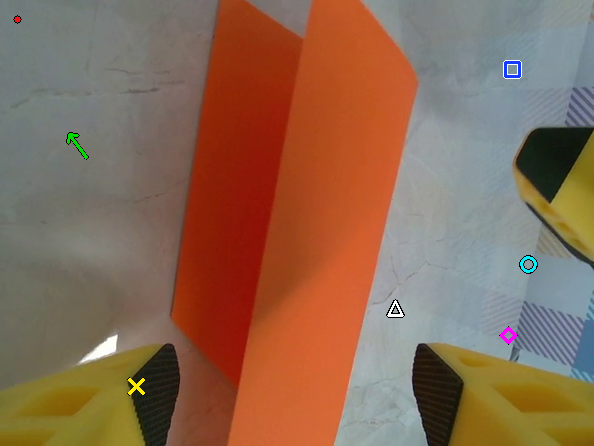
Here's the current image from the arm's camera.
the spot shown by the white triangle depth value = 227 millimetres
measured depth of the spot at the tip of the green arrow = 81 millimetres
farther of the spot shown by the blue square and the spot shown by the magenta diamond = The spot shown by the magenta diamond
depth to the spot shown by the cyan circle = 527 millimetres
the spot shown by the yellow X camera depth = 71 millimetres
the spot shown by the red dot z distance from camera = 71 millimetres
